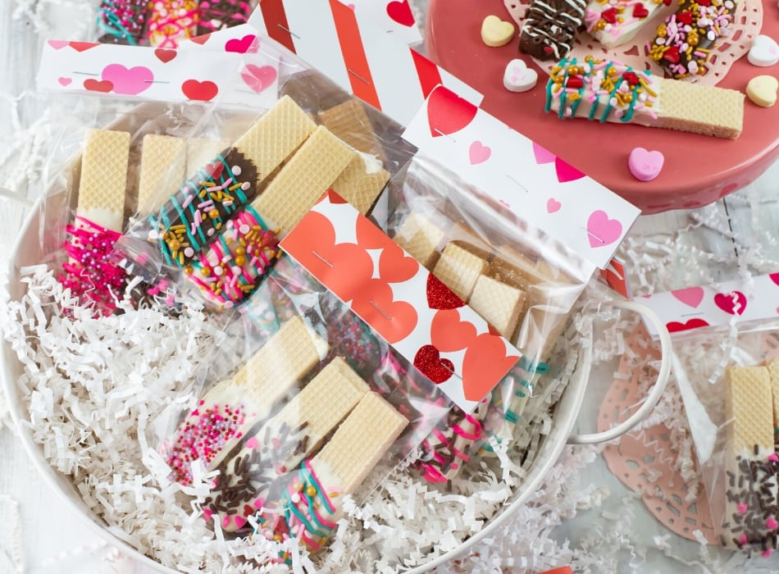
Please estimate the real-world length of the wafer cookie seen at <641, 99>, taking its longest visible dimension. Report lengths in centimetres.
roughly 8.7 centimetres

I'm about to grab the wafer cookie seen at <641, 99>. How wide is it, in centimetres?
roughly 2.3 centimetres

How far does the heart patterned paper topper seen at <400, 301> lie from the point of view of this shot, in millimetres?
roughly 456 millimetres

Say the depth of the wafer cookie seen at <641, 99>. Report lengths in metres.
roughly 0.506 metres

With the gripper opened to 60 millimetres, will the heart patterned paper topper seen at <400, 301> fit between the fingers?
yes

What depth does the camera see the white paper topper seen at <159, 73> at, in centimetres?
roughly 51.0 centimetres

